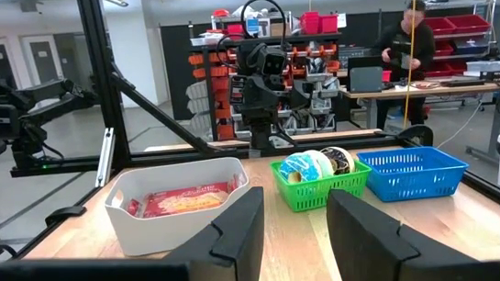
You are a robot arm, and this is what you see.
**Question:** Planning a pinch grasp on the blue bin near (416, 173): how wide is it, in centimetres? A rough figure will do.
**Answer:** Around 15 centimetres across.

